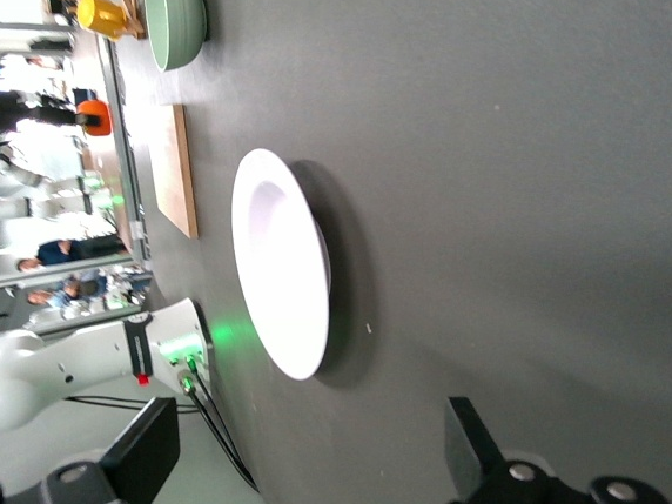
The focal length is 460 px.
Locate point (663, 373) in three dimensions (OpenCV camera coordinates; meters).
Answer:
(0.127, 0.047, 0.176)

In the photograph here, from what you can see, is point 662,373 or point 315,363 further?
point 315,363

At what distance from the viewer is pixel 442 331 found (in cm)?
28.5

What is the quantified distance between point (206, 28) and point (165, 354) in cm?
60.4

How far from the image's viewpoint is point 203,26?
577 millimetres

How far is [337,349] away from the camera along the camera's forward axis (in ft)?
1.361

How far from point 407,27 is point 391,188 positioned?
0.097 m

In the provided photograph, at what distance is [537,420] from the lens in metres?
0.232

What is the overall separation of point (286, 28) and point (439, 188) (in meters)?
0.231

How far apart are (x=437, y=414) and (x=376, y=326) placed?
0.079m

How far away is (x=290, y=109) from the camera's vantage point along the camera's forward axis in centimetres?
41.5

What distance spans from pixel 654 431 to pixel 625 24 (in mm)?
159

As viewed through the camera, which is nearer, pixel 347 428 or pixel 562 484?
pixel 562 484

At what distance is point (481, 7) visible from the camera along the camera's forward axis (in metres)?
0.219

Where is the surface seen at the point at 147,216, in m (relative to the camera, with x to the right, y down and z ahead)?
(-0.564, -0.105, 1.350)

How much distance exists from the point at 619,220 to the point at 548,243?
0.113 feet

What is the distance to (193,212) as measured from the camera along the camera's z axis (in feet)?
2.677

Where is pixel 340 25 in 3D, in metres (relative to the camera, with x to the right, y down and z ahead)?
(0.003, -0.163, 0.324)

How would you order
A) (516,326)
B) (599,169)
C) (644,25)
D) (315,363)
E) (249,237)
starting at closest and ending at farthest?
1. (644,25)
2. (599,169)
3. (516,326)
4. (315,363)
5. (249,237)

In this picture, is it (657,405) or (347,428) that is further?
(347,428)

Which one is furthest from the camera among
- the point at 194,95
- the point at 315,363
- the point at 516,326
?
the point at 194,95

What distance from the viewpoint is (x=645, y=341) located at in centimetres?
18.0

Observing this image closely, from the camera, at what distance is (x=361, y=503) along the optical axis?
42.3 centimetres
